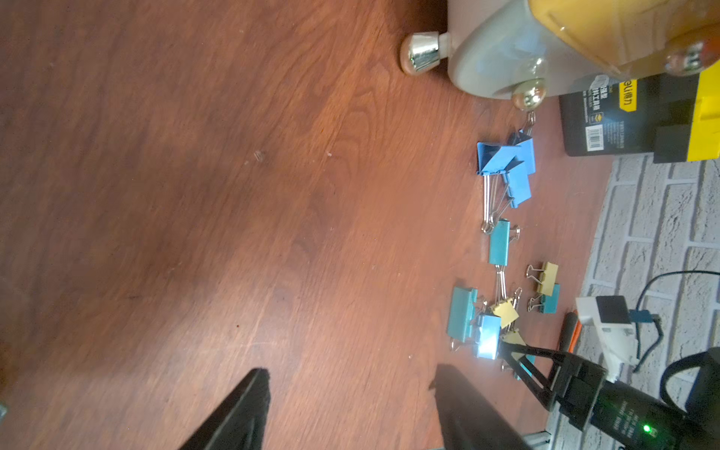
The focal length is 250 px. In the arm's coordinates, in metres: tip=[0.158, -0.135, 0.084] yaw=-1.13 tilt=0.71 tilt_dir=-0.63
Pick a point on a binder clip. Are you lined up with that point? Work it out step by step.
Binder clip: at (548, 272)
Spot straight below the gripper: (281, 302)
Gap right in the picture ≈ 0.441 m
Gap up in the picture ≈ -0.063 m, after correcting for the viewing angle (in raw pixels, the point is above the landing spot)
Picture right, in the arm's axes = (cos(yaw), sin(yaw)) = (cos(-1.13), sin(-1.13)) = (0.427, -0.904)
Picture up, in the arm's axes = (-sin(yaw), cos(yaw)) = (0.904, 0.427)
Move = gap right × picture right + gap up × picture up = 0.441 × (0.427, -0.904) + (-0.063) × (0.904, 0.427) = (0.131, -0.426) m
Target = tip + move = (0.158, -0.135) + (0.131, -0.426) = (0.289, -0.561) m
Distance to move = √(0.131² + (-0.426)²) = 0.446 m
Lined up (within 0.02 m)? 0.446 ≥ 0.02, so no
